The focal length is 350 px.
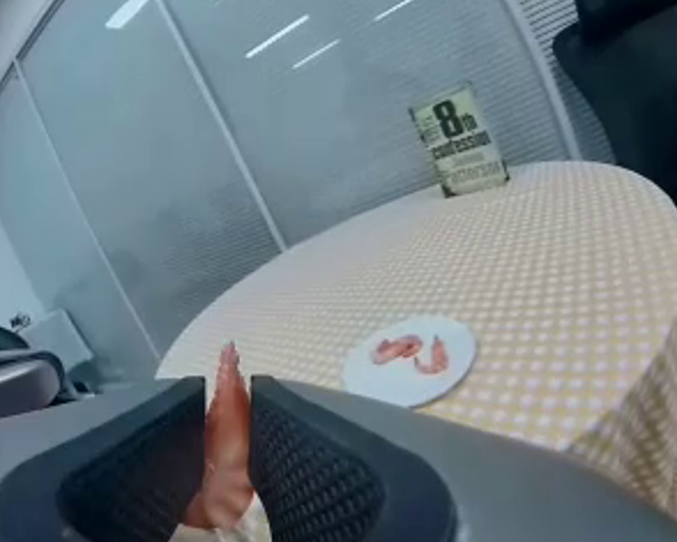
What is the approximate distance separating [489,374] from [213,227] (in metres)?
1.288

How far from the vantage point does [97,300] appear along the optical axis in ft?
5.957

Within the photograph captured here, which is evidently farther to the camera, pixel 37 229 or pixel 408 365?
pixel 37 229

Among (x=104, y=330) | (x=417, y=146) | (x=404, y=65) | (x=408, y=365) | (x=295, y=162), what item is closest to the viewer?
(x=408, y=365)

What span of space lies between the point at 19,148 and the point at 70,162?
0.553 metres

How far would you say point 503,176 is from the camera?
2.637 feet

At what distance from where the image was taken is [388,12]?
37.97 inches

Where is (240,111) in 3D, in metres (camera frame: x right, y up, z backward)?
(-0.346, 0.597, -1.184)

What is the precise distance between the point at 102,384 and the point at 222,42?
96.72 inches

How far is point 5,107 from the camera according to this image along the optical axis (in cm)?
136.4

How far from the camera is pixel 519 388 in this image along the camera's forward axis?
323 millimetres

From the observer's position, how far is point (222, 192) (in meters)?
1.336

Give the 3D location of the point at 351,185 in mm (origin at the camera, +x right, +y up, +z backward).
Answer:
(52, 299, -1241)

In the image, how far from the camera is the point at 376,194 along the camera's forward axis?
123.9 centimetres

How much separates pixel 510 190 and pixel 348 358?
1.813 feet

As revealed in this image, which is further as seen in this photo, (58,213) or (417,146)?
(58,213)

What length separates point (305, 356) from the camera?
1.718 feet
